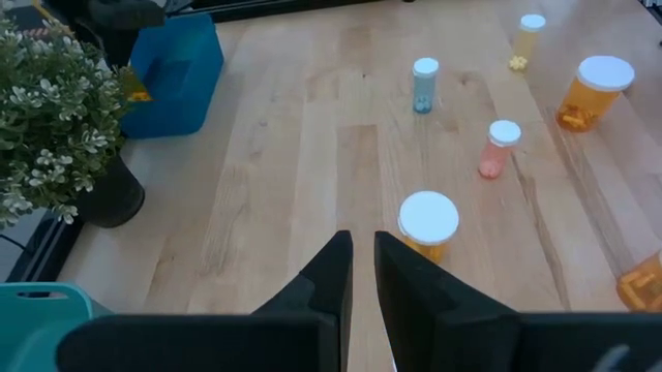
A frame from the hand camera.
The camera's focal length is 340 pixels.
Put a dot at the midpoint of the pink bottle at column 504, row 135 and the small white cap at column 605, row 72: is the pink bottle at column 504, row 135 to the dot's left or right? -> left
If someone meant to list the pink bottle at column 504, row 135 and the small white cap at column 605, row 72 from left to right but mistakenly went right to left, which would they name first, the small white cap at column 605, row 72 or the pink bottle at column 504, row 135? -> the small white cap
To keep clear of the small amber bottle at column 639, row 283, should the operator jog the gripper to the left or right, as seen in the camera image? -> left
